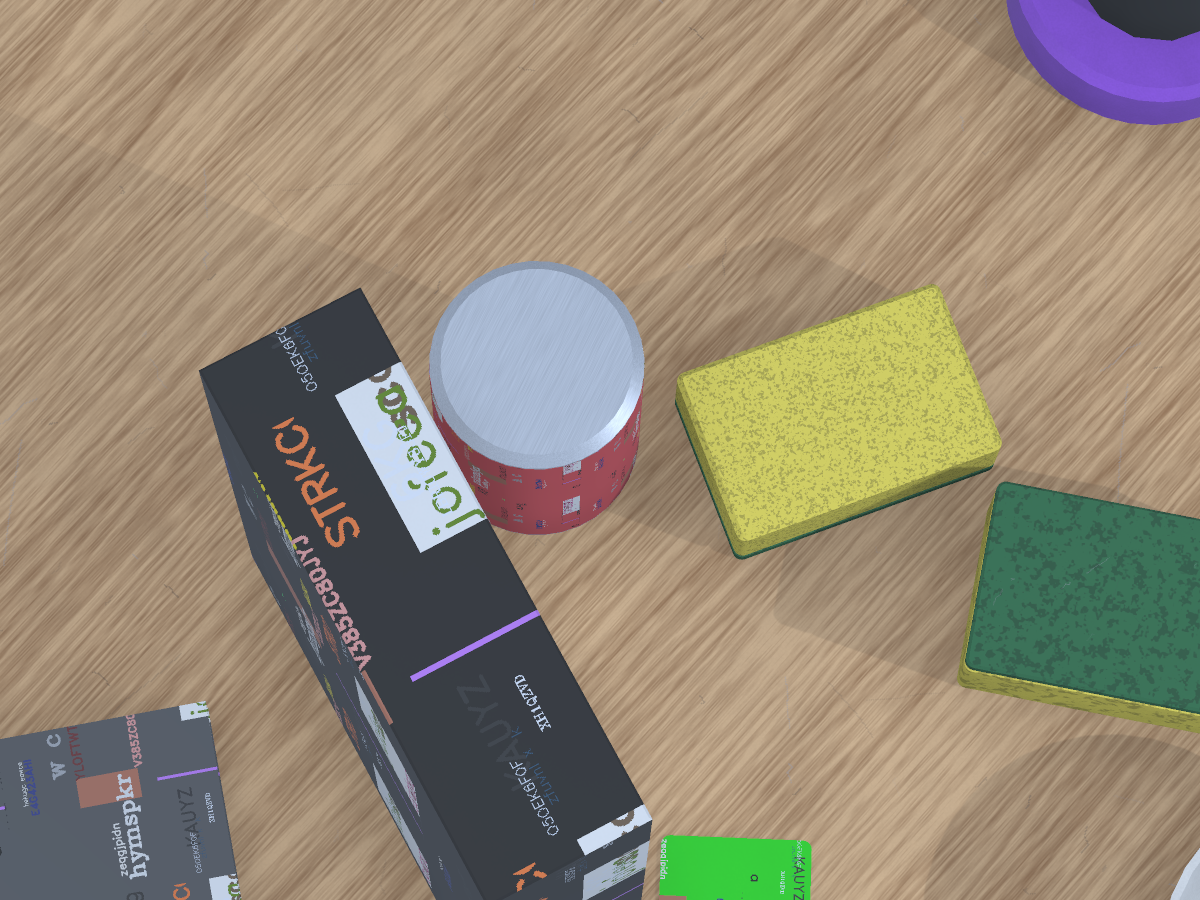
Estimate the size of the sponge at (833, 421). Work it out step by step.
Physical span ~ 10.4 cm
Edges: (701, 470), (973, 371)
Apparent span = sqrt((973 - 701)**2 + (470 - 371)**2) = 289 px
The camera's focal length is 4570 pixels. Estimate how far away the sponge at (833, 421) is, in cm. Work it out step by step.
Depth = focal length * physical span / apparent span = 4570 * 10.4 / 289 = 164.5 cm
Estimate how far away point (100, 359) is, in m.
1.68
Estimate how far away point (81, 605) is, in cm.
165.6
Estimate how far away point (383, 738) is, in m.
1.44
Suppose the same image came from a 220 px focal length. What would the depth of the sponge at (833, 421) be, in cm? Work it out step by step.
Depth = focal length * physical span / apparent span = 220 * 10.4 / 289 = 7.9 cm
